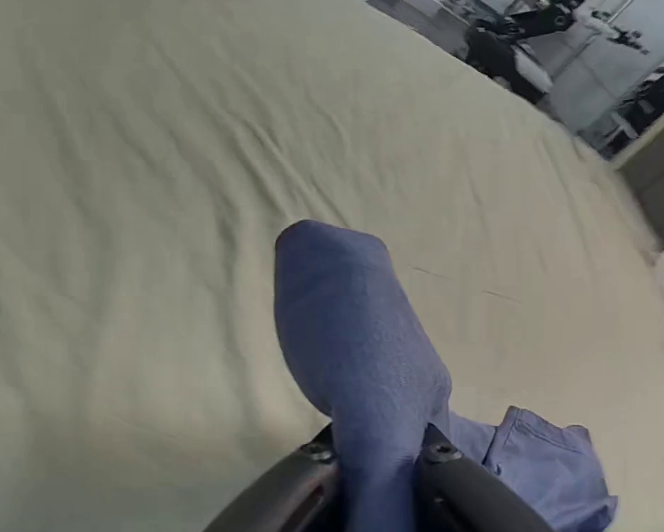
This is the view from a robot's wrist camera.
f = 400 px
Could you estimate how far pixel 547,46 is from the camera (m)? about 3.285m
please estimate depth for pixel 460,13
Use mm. about 3366mm
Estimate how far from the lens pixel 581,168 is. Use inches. about 38.3in
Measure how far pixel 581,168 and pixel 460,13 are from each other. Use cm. about 333.0cm
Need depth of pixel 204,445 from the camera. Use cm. about 25.0cm
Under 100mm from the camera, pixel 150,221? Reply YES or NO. NO
